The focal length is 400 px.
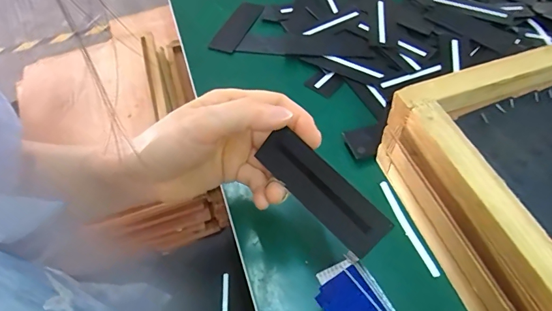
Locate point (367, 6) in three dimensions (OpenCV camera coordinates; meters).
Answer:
(0.108, -0.176, 0.475)

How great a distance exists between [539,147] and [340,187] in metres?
0.131

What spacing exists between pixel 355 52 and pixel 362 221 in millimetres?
240

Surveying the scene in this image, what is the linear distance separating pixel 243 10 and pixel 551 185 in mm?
371

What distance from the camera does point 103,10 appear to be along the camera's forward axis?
7.129 ft

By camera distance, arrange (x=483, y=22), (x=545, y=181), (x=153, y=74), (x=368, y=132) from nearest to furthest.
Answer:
1. (x=545, y=181)
2. (x=368, y=132)
3. (x=483, y=22)
4. (x=153, y=74)

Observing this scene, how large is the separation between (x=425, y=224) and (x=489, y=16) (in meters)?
0.295

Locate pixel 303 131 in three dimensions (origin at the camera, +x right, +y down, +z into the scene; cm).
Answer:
(1.7, -1.5, 25.0)

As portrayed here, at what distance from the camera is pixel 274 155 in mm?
255

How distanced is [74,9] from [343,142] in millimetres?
2225

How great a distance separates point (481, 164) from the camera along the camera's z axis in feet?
0.767

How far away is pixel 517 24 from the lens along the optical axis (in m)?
0.458

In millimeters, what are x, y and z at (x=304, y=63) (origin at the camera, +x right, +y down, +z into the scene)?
(29, -95, 416)

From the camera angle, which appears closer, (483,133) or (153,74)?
(483,133)

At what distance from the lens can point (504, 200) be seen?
0.717 feet

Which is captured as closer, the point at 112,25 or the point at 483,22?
the point at 483,22

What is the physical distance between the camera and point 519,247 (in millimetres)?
204

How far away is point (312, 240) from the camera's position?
0.972ft

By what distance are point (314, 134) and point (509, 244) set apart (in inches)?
4.74

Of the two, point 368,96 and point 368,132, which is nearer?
point 368,132

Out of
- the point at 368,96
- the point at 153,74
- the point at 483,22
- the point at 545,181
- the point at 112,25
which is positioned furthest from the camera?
the point at 112,25

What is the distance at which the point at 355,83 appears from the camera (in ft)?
1.316

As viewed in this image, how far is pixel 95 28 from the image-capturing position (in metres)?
1.728
